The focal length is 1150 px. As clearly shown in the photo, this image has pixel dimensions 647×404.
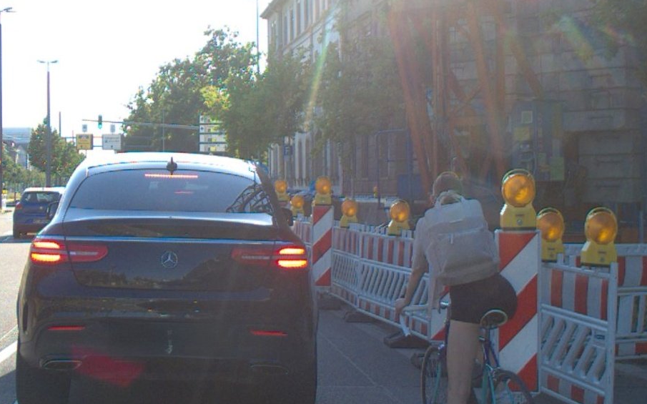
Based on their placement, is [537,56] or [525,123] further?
[537,56]

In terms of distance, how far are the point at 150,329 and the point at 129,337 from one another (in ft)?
0.87

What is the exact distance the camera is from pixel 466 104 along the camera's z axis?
16.4m

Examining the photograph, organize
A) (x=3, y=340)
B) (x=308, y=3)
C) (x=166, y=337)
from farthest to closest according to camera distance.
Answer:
(x=308, y=3), (x=3, y=340), (x=166, y=337)

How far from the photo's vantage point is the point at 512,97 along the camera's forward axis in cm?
1753

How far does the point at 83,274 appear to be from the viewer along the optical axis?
6963mm

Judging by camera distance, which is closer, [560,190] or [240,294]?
[240,294]

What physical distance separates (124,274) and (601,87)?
11244mm

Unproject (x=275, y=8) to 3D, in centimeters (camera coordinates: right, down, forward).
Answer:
(-294, -1123, 7041)

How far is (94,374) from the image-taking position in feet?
25.5

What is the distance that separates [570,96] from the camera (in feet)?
55.8

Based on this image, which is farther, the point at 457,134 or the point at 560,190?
the point at 457,134

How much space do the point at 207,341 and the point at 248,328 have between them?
0.85 ft

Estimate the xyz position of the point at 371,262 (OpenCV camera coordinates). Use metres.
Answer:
(0.55, 0.66, 13.55)

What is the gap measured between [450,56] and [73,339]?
10.00m

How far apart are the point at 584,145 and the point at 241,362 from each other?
1123 centimetres

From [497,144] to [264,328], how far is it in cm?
897

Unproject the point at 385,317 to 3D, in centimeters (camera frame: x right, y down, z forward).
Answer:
(67, 121, 1280)

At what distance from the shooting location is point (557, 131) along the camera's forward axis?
621 inches

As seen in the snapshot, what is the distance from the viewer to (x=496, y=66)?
58.1ft

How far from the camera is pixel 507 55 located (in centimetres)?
1590

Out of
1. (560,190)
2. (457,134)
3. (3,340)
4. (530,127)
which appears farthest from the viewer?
(457,134)

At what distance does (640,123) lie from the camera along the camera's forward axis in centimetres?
1966
